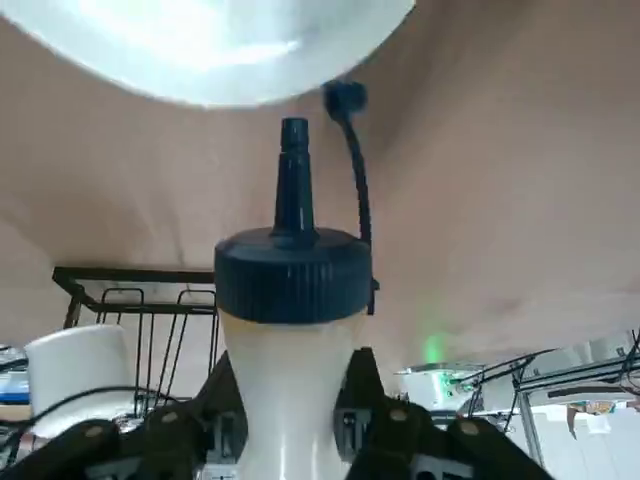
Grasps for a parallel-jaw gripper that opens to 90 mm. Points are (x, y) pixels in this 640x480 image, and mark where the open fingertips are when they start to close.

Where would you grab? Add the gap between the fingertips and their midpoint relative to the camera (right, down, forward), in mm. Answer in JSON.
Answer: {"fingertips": [[325, 170], [395, 162]], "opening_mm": 42, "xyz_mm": [22, -47, 232]}

